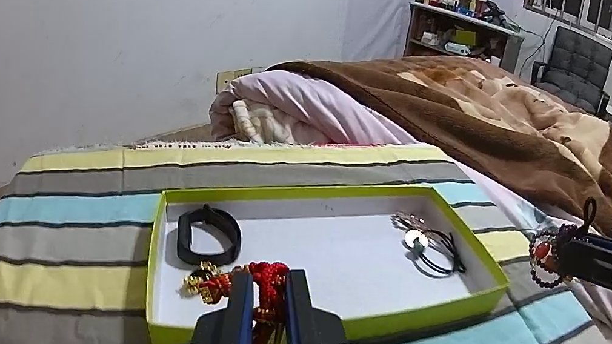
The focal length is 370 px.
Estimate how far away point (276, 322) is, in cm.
11.1
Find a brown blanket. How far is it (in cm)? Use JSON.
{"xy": [515, 133], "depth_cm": 65.8}
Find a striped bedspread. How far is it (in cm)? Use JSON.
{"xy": [45, 300], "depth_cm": 23.9}
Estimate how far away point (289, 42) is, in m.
1.632
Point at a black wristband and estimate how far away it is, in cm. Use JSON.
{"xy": [216, 218], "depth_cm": 33.0}
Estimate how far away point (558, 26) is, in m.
1.723
